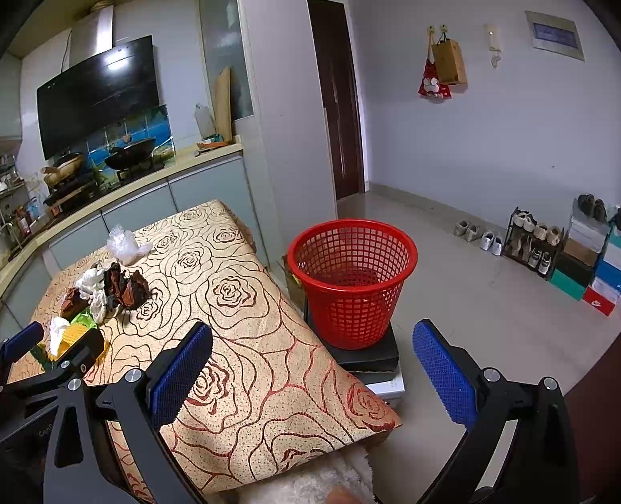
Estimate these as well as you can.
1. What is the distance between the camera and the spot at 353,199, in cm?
About 229.2 centimeters.
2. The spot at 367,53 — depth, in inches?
About 63.8 inches.
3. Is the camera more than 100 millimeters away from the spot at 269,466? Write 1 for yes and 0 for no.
1
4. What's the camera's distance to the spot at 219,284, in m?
About 0.342 meters.
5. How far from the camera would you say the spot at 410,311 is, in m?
About 1.074 meters.
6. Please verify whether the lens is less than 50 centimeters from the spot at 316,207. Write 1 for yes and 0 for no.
0
